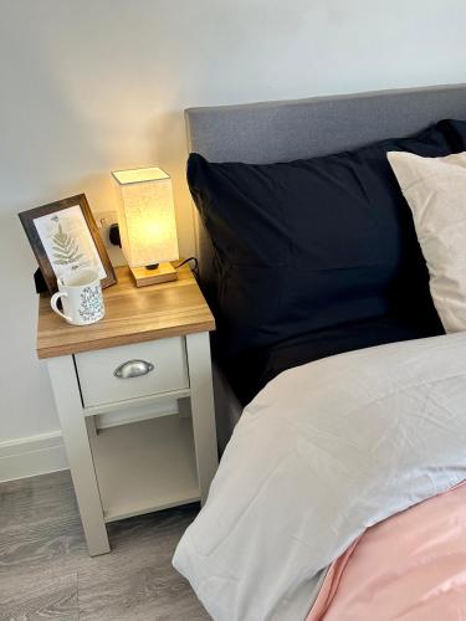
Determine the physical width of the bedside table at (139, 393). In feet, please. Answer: ~1.2 ft.
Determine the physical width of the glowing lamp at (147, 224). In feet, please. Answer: ~0.4 ft.
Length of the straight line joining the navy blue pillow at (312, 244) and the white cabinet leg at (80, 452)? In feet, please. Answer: ~2.3 ft.
